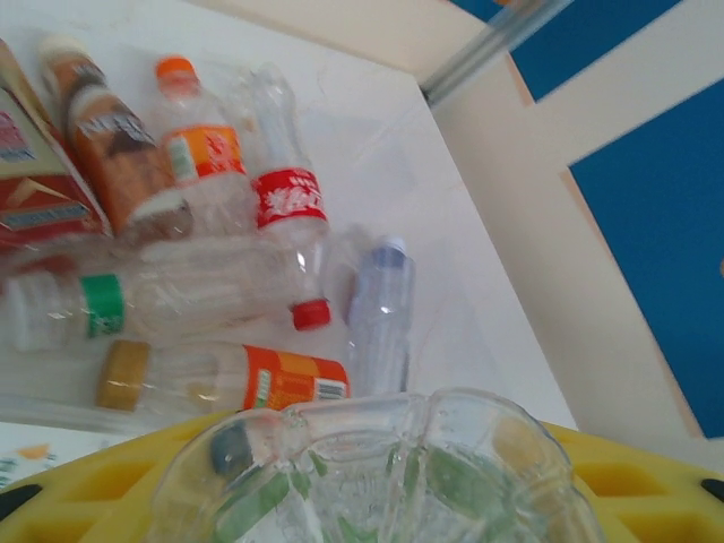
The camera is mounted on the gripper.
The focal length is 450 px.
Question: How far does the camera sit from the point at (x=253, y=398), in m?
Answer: It's roughly 0.263 m from the lens.

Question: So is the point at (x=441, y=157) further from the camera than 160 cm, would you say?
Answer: Nope.

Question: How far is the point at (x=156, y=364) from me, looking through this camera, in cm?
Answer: I'd estimate 25.6 cm.

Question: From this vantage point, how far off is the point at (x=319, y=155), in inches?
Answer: I'd estimate 19.1 in.

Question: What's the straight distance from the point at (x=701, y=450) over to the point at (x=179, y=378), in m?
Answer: 0.671 m

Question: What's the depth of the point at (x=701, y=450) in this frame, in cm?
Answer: 58.6 cm from the camera.

